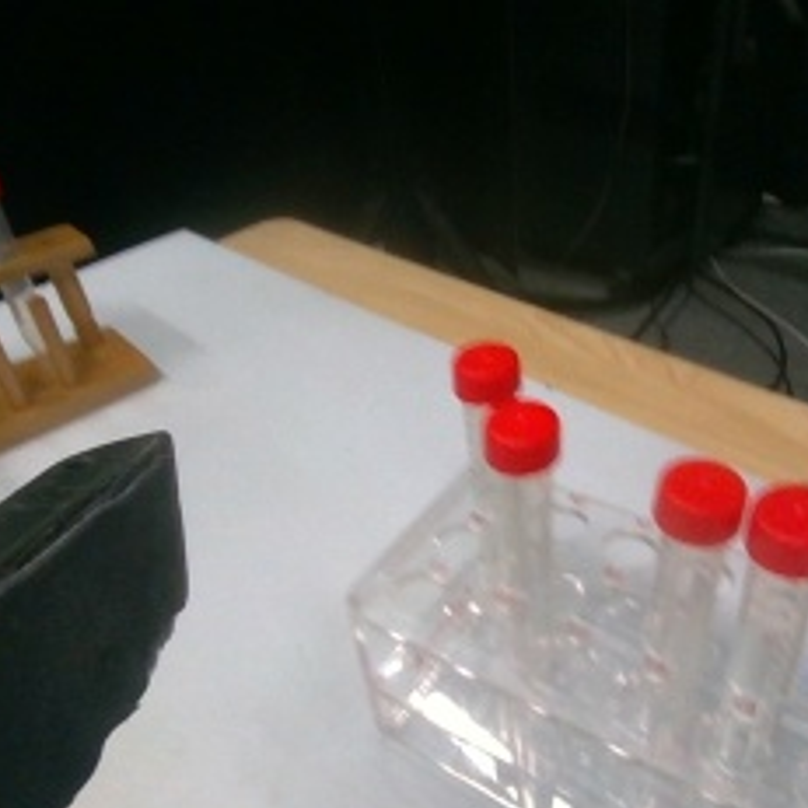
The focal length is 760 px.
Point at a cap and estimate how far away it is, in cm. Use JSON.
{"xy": [701, 487], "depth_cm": 17.5}
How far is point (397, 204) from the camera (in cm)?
168.6
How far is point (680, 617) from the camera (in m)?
0.197
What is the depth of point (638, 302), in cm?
177.9
